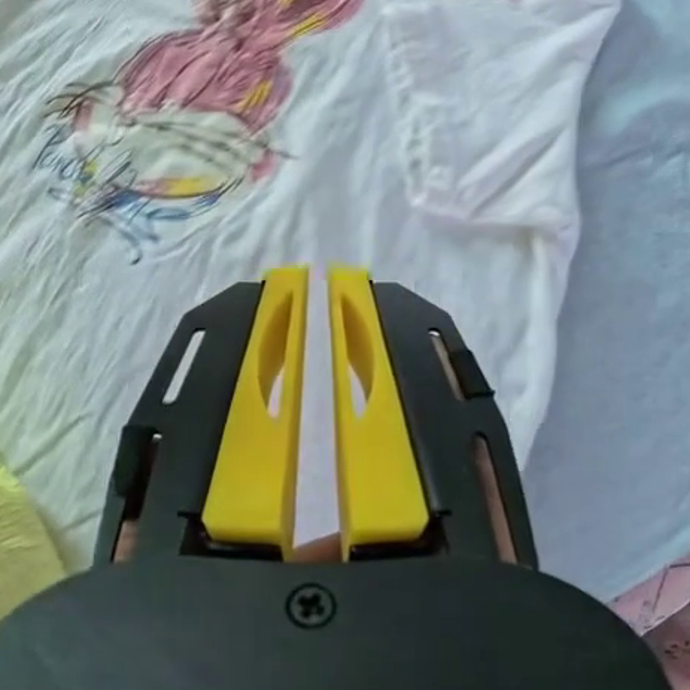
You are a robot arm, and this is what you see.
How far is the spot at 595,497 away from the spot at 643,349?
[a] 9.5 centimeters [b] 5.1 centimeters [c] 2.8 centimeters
a
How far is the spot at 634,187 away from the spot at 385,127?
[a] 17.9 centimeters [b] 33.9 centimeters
a
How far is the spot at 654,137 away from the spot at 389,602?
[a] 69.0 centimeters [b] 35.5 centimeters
b
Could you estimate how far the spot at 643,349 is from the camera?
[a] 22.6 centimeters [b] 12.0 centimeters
a
